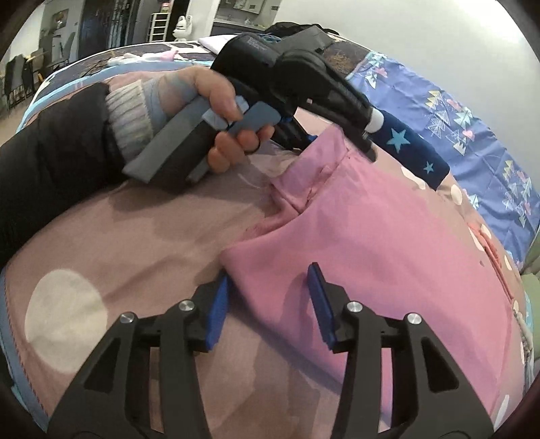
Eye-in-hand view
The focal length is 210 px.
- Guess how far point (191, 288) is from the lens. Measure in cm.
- 10.2cm
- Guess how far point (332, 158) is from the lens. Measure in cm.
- 21.1cm
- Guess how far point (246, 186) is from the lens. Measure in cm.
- 16.6cm
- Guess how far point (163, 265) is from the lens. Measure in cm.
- 10.5cm
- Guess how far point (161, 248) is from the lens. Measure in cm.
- 11.1cm
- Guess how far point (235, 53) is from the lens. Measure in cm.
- 10.8cm
